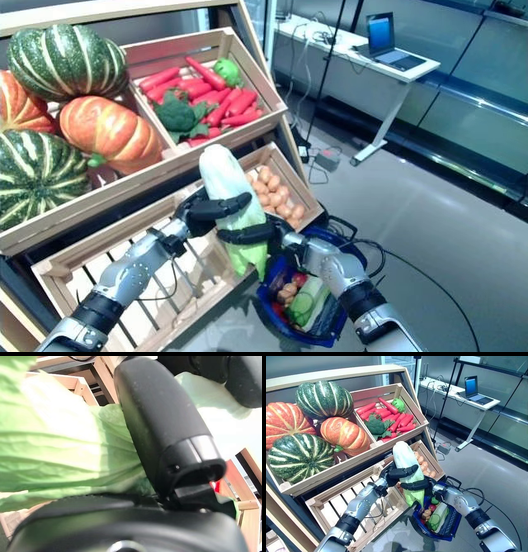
Operator: Depth-wise, which is further back, the spot at (249,489) or the spot at (197,445)? Use a full sentence.
Robot: Of the spot at (249,489) and the spot at (197,445), the more distant from the viewpoint is the spot at (249,489).
Operator: At what distance from the camera does the spot at (113,396) appear? Use a full sentence.
Robot: Relative to the camera, the spot at (113,396) sits at a depth of 485 millimetres.
Operator: please estimate depth for the spot at (67,386)
Use a full sentence.
Robot: The distance between the lens and the spot at (67,386) is 517 millimetres.
